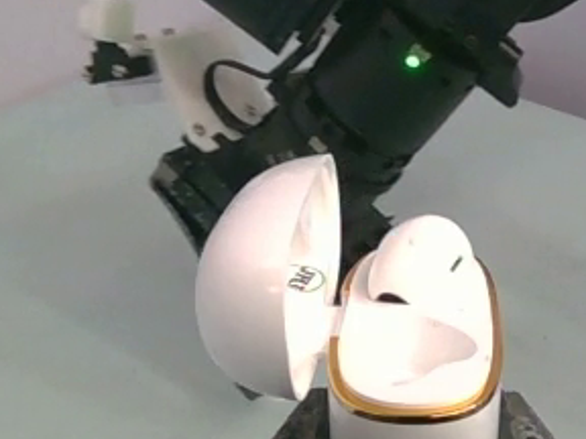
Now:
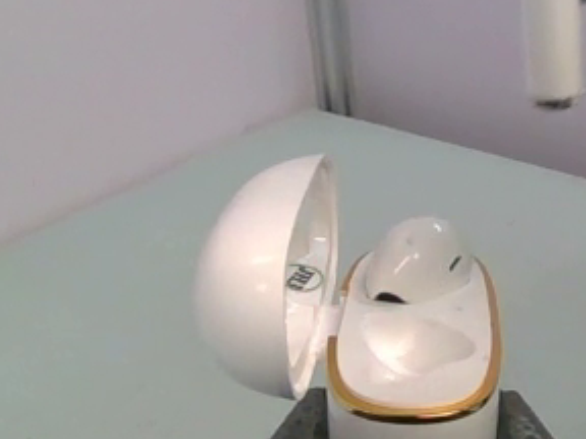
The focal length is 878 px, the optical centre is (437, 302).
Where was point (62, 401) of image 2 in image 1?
[23, 287]
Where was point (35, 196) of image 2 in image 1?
out of view
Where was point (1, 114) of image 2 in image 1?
out of view
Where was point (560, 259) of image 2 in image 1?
[495, 174]
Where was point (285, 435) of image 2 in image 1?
on the gripper
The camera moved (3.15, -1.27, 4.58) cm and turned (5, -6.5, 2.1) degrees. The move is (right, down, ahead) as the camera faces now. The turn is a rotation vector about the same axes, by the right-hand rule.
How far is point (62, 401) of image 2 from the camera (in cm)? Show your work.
Same point in image 1: (23, 287)
Lens distortion: small
Corrected for the turn = (23, 287) rotated by (-5, 6.5, -2.1) degrees = (139, 376)
Parallax in x = 139 - 62 = 77 px
Pixels from centre = 139 - 437 = -298 px
Depth = (focal length · move right - pixels from centre · move ahead) / parallax = (878 · 3.15 - (-298) · 4.58) / 77 = (2765.7 - (-1364.84)) / 77 = 4130.54 / 77 = 53.6 cm
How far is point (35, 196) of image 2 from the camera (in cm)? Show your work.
Same point in image 1: out of view, so can't triangulate
Depth ≈ 71.7 cm
